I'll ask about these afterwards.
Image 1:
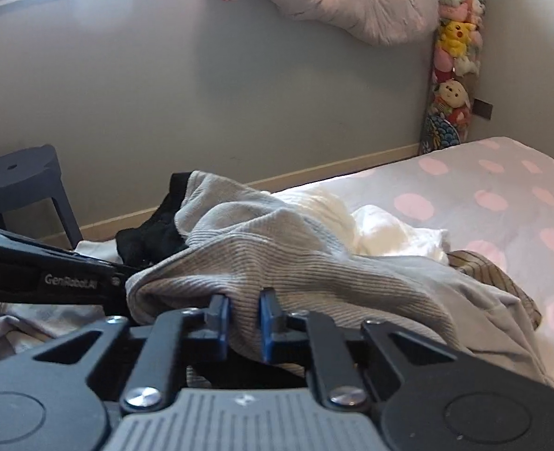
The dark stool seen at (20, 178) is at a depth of 65.2cm.
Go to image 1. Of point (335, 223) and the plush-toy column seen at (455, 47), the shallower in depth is point (335, 223).
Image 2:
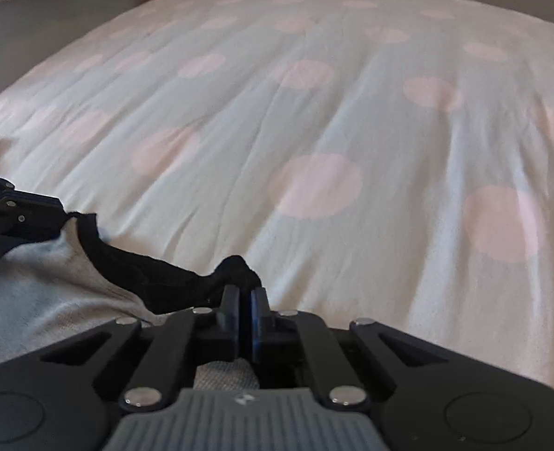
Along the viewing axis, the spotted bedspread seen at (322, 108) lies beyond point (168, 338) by 24.8cm.
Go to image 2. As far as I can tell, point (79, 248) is 22.4cm from the camera.
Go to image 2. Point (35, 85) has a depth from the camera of 56.5cm.
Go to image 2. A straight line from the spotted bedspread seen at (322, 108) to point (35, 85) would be 62.7cm long.
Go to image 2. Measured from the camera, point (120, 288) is 21.1cm away.
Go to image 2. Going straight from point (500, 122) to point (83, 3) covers 193.3cm.
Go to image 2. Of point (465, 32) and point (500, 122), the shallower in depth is point (500, 122).
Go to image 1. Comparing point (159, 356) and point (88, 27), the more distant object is point (88, 27).
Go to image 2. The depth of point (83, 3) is 134.7cm.
